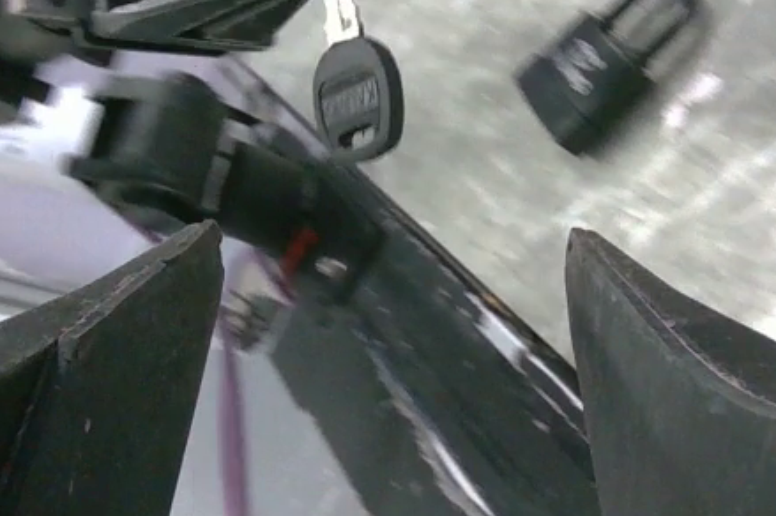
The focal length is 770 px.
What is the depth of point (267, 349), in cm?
50.1
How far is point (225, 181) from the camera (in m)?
0.469
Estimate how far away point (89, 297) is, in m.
0.104
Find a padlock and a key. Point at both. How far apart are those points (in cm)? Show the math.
Padlock: pixel (605, 64), depth: about 33.6 cm
Key: pixel (354, 92), depth: about 17.4 cm
Gap in the image plane: about 9.9 cm
Depth gap = 33.6 - 17.4 = 16.2 cm
Distance = sqrt(gap in the image plane^2 + depth gap^2) = sqrt(9.9^2 + 16.2^2) = 19.0 cm
